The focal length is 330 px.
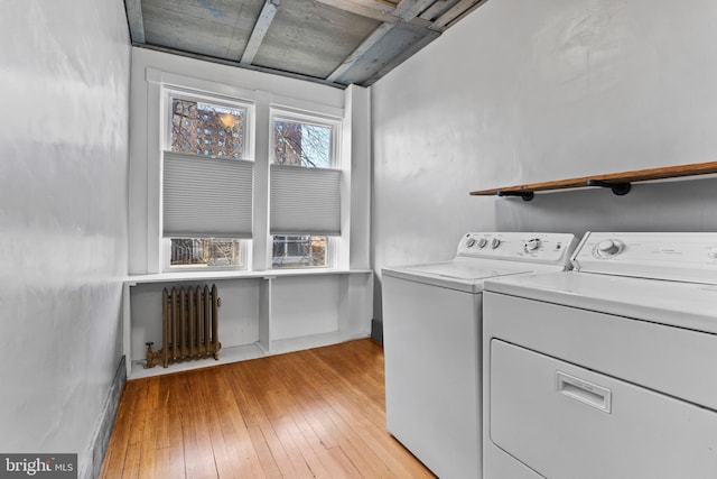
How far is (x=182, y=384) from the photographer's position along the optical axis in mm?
2416

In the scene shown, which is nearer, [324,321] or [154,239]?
[154,239]

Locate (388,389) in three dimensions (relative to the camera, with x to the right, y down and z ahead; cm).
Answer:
(16, 83, 184)

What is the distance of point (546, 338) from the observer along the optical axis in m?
1.07

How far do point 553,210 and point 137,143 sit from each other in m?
3.09

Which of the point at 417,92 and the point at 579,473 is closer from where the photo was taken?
the point at 579,473

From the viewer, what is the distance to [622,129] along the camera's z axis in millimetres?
1548

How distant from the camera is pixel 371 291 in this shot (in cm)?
346

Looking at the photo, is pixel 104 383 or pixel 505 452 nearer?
pixel 505 452

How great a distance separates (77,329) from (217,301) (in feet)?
5.75

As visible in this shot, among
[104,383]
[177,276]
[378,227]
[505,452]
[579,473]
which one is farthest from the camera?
[378,227]

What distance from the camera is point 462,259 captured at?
82.3 inches

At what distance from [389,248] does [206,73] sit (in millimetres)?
2309

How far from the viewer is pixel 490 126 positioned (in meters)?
2.18

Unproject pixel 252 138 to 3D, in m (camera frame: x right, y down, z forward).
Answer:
(-1.03, -0.98, 3.23)

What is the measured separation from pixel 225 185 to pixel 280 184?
0.52m

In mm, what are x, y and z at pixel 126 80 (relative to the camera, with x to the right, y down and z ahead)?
(-1717, -1175, 2451)

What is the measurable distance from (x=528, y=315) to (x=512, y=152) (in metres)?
1.26

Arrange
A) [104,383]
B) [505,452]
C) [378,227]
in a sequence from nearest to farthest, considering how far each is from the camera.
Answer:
[505,452] < [104,383] < [378,227]

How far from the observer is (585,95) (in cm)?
168

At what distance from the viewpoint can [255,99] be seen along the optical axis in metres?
3.17

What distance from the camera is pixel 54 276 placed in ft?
3.29

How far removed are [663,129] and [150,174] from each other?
3.33 meters
